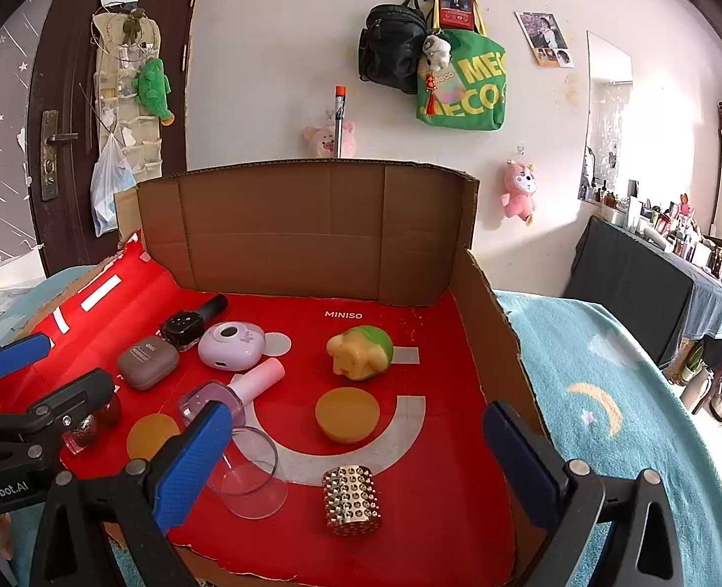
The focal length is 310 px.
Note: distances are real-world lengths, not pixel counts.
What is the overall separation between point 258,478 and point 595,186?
1.56 m

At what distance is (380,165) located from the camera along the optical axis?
0.24 meters

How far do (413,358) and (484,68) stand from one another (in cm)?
102.9

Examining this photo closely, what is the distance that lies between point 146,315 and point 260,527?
0.25 metres

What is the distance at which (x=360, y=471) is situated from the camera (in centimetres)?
12.4

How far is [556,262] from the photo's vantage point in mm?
1209

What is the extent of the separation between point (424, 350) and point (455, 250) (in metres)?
0.10

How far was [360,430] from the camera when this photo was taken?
6.08 inches

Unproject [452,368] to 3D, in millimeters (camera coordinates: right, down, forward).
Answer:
(67, 55, 211)

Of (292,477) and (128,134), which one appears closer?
(292,477)

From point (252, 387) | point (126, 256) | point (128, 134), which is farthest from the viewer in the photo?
point (128, 134)

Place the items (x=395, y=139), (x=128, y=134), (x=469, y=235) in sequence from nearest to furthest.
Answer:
(x=469, y=235) → (x=128, y=134) → (x=395, y=139)

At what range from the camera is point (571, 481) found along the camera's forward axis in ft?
0.18

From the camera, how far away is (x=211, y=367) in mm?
201

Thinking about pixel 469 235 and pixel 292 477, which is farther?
pixel 469 235

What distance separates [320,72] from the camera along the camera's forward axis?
93.6cm

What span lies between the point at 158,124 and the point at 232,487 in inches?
48.52

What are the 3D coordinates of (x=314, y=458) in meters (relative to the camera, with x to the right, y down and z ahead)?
(-0.026, 0.093, 0.152)

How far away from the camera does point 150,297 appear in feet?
0.89

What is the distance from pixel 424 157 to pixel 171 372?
1.12 meters

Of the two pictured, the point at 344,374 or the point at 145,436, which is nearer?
the point at 145,436

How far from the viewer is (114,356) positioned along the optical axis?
20.4 centimetres

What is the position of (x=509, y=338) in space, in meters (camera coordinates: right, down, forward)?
(0.074, 0.021, 0.137)
